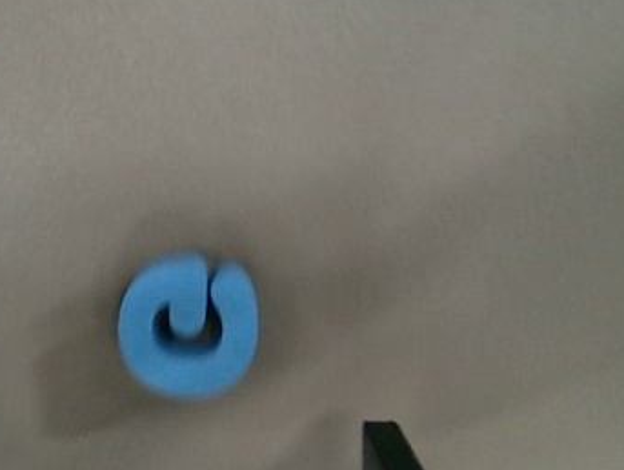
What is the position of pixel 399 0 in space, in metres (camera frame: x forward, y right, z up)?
(0.151, 0.018, 0.050)

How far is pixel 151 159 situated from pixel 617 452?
130 mm

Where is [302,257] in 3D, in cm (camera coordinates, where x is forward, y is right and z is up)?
(16.2, -0.3, -0.5)

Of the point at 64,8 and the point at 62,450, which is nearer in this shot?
the point at 64,8

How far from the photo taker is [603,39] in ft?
0.52

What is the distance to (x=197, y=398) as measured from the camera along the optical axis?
168mm

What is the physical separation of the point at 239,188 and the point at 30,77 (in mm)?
53

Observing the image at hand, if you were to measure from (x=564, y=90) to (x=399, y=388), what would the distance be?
0.252 ft

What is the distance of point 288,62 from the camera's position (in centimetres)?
15.1

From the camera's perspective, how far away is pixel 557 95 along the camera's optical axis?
159 mm

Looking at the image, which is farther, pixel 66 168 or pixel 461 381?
pixel 461 381

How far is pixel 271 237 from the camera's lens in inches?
6.32

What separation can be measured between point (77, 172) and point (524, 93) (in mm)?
100

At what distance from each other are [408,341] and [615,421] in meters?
0.05

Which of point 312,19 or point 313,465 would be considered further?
point 313,465

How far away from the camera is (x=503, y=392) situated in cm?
17.5

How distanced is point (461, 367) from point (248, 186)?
0.214 ft

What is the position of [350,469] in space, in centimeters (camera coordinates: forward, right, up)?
(17.6, 0.8, -5.6)

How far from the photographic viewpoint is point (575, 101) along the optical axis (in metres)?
0.16

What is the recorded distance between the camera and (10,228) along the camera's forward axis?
0.505ft

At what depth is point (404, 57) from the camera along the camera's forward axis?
154 millimetres
